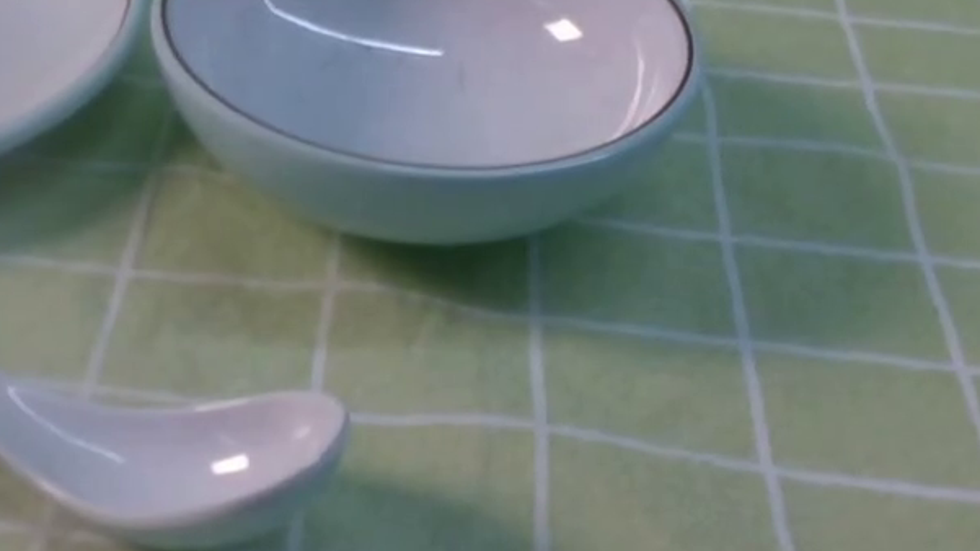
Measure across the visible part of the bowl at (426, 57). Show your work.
Physical size ≈ 12.3 cm
Opposite edges: (162, 70), (697, 70)
Size in pixels = 697 − 162 = 535 px
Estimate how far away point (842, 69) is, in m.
0.43
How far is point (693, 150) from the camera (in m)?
0.40
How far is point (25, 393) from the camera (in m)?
0.30
